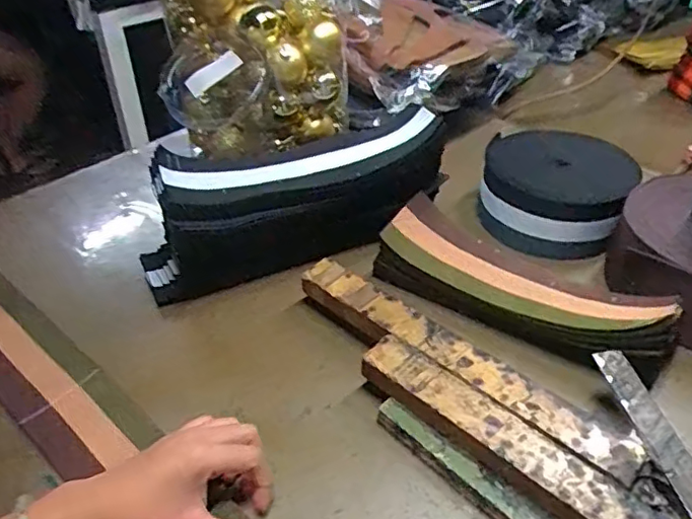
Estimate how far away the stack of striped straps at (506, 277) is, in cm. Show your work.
Edges: (382, 230), (673, 350)
Physical span: about 30.0 cm
Span in the image = sqrt((673 - 382)^2 + (350 - 230)^2) = 315 px
Focal length: about 600 px
Distance = focal length * physical span / span in the image = 600 * 30.0 / 315 = 57.1 cm
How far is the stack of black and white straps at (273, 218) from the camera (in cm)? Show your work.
Edges: (153, 189), (445, 145)
Physical span: about 31.0 cm
Span in the image = sqrt((445 - 153)^2 + (189 - 145)^2) = 295 px
Distance = focal length * physical span / span in the image = 600 * 31.0 / 295 = 63.1 cm
